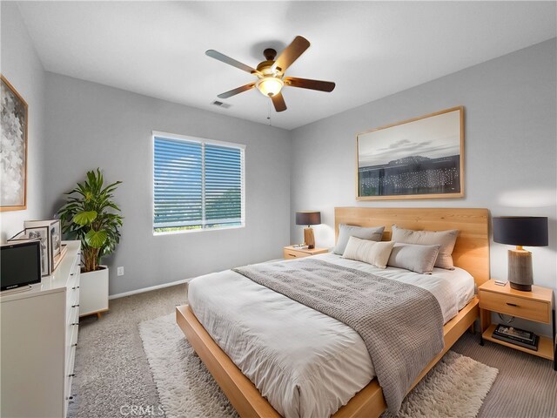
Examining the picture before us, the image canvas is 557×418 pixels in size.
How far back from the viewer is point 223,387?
1.58m

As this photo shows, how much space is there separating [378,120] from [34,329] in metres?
4.08

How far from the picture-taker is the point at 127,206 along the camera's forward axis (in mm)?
3455

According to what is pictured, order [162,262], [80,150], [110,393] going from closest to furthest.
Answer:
[110,393] → [80,150] → [162,262]

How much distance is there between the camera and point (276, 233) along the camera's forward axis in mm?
5094

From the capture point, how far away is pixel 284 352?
132 cm

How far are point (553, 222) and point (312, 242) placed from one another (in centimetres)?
286

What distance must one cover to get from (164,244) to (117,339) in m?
1.51

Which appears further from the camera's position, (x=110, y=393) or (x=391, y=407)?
(x=110, y=393)

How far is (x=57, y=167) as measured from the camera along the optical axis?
2.98 m

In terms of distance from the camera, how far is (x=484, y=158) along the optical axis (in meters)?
2.73

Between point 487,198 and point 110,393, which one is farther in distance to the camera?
point 487,198

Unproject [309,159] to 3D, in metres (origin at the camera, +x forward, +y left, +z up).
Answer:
(4.79, -0.59, 0.94)

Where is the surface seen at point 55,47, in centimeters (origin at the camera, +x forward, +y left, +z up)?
(247, 219, 159)

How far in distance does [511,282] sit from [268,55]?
314 cm

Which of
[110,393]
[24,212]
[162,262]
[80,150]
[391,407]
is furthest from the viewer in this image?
[162,262]

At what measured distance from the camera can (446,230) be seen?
2.94 m

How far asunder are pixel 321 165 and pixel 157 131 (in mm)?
2708

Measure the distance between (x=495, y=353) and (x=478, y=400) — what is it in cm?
82

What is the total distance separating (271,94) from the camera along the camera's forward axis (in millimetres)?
2395

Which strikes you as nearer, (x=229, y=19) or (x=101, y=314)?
(x=229, y=19)

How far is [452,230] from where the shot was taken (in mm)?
2824

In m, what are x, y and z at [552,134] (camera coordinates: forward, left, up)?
(2.34, -2.54, 0.69)
